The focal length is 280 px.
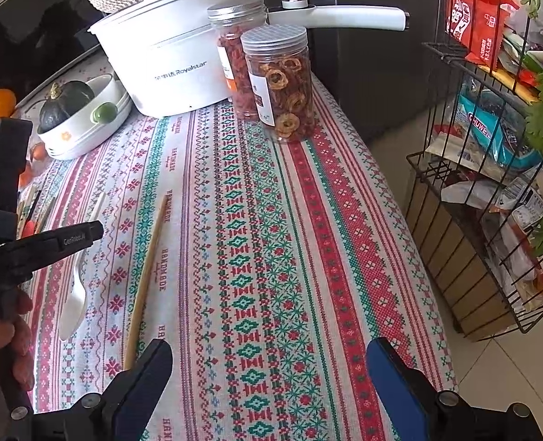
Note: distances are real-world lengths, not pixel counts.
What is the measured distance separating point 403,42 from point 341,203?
1.803ft

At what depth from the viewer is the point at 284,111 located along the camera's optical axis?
0.26 m

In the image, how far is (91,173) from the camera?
33.1cm

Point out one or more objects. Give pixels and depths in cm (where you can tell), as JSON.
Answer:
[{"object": "spoon", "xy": [72, 305], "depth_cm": 20.2}, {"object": "wire rack", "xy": [512, 200]}, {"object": "chopstick", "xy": [146, 283], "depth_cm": 21.4}]

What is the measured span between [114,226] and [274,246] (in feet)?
0.57

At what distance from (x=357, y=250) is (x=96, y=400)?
18.5cm

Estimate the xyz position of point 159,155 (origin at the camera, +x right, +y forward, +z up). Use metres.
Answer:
(-0.132, 0.316, 0.081)

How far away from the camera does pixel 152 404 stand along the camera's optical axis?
79 millimetres

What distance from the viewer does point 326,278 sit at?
194mm

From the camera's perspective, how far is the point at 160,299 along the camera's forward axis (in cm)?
20.6

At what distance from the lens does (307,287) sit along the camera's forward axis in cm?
19.3

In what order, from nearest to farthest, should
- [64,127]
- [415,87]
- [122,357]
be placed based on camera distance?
[122,357], [64,127], [415,87]

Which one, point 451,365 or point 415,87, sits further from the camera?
point 415,87

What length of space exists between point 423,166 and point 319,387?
13.90 inches

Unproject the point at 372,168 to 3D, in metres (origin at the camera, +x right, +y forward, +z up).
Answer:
(0.094, 0.254, 0.051)

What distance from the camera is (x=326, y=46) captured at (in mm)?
445

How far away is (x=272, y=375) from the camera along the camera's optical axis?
159 millimetres

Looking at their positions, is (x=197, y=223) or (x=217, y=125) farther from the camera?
(x=217, y=125)
